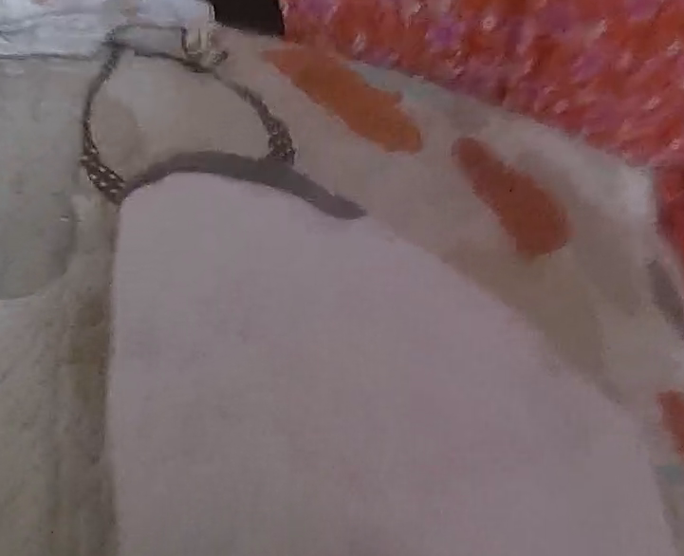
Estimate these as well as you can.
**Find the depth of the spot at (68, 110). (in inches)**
approx. 9.1 inches

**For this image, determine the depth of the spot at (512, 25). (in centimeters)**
approx. 41.5 centimeters

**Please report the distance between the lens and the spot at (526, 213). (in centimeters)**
approx. 35.0 centimeters

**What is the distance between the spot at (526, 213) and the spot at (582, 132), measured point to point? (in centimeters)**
approx. 22.1 centimeters

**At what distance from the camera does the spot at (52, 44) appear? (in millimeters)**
approx. 247 millimeters

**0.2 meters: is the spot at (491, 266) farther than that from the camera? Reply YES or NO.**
YES

